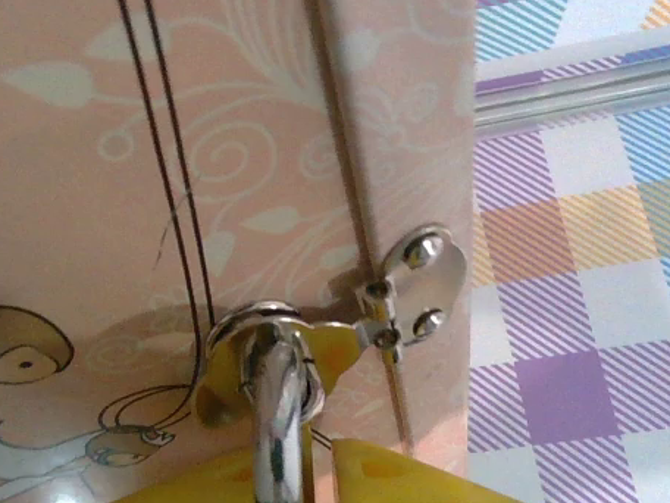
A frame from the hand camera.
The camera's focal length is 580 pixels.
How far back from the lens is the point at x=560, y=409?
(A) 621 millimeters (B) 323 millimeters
(A) 621 millimeters
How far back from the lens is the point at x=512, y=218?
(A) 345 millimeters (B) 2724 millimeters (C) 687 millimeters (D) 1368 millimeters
(C) 687 millimeters
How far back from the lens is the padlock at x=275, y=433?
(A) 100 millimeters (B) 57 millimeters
(B) 57 millimeters
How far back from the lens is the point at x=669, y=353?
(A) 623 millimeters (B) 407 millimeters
(A) 623 millimeters
